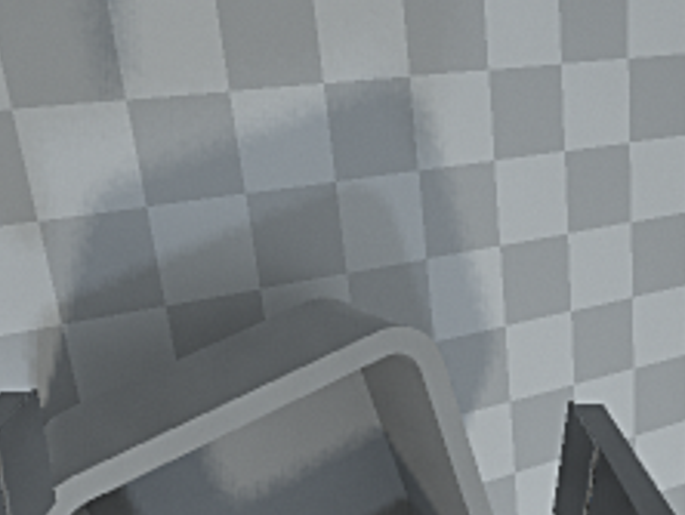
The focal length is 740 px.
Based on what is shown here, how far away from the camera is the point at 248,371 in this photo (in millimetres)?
182

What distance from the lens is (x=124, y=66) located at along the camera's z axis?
20.5 centimetres

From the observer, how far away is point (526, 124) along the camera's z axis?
250mm

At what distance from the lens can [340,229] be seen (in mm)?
229

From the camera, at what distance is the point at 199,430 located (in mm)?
164

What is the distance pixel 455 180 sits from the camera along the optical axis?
242 millimetres

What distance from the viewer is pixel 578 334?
0.871ft

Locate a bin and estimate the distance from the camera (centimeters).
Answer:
[282, 482], 22.6 centimeters
